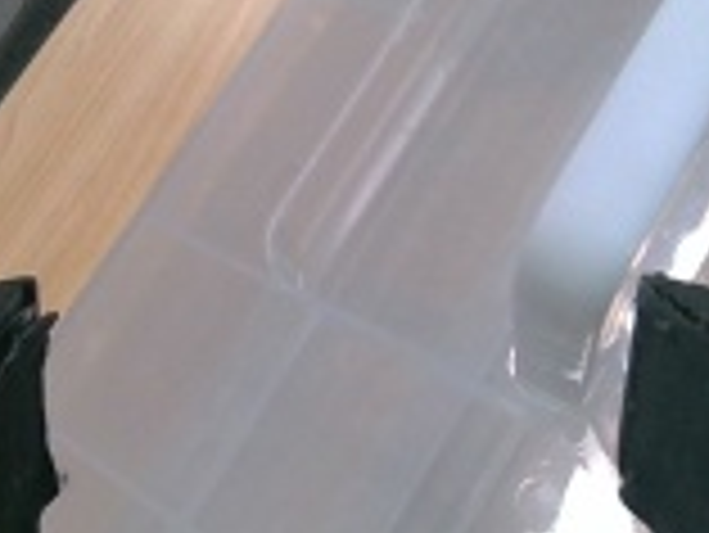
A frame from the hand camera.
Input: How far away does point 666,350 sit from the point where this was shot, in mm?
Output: Roughly 101 mm from the viewpoint.
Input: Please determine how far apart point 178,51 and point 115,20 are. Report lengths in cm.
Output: roughly 5.2 cm
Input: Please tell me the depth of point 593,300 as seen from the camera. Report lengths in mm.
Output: Looks like 106 mm.
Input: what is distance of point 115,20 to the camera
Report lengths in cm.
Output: Looks like 50.1 cm.
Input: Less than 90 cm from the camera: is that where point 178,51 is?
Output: yes
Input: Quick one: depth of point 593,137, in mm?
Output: Close to 120 mm.
